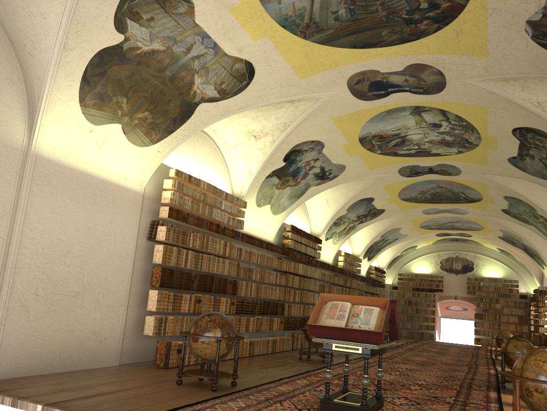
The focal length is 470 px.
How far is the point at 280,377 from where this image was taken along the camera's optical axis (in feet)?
37.0

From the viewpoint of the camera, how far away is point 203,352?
914 centimetres

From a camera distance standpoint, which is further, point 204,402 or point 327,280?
point 327,280

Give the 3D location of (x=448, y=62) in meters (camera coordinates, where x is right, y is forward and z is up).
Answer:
(3.96, 10.69, 3.44)

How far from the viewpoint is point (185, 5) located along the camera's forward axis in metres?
8.65

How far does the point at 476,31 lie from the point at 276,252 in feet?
34.1

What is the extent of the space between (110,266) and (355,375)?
689 centimetres

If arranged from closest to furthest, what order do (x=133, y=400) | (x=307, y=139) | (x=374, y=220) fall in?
(x=133, y=400) < (x=307, y=139) < (x=374, y=220)

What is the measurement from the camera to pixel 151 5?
8420 mm

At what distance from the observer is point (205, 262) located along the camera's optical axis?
13090 mm

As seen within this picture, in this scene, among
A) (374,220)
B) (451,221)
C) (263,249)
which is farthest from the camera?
(451,221)

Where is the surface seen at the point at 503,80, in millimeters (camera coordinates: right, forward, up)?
(5237, 10760, 3061)

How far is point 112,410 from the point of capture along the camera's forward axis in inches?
269

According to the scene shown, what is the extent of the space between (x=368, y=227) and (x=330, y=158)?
12536mm

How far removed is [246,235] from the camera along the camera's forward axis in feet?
50.3

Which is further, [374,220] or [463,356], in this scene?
[374,220]

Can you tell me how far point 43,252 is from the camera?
29.4 ft

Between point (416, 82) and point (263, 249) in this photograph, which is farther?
point (263, 249)

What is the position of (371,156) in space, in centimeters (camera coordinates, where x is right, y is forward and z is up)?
(360, 1739, 214)

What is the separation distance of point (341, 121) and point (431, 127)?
9.39ft

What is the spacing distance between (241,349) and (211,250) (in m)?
3.21

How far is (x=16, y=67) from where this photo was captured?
852cm

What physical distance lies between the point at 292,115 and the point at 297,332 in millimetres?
11255
